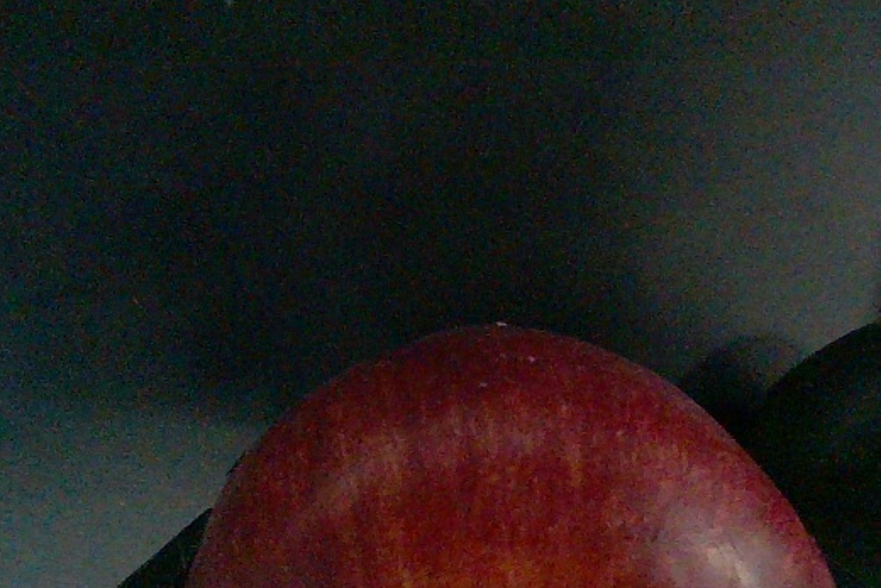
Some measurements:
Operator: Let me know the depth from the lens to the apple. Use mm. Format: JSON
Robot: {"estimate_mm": 57}
